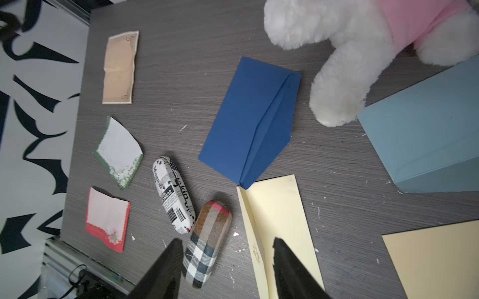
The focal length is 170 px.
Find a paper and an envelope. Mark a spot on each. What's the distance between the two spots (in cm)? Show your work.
Paper: at (270, 202), depth ≈ 30.4 cm
Envelope: at (248, 137), depth ≈ 32.7 cm
Offset across the image ≈ 11.8 cm
Depth offset = 32.7 - 30.4 = 2.3 cm
Distance = √(offset across the image² + depth offset²) = √(11.8² + 2.3²) = 12.0 cm
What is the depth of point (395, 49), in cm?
20.2
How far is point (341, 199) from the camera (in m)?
0.265
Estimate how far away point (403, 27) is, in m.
0.195
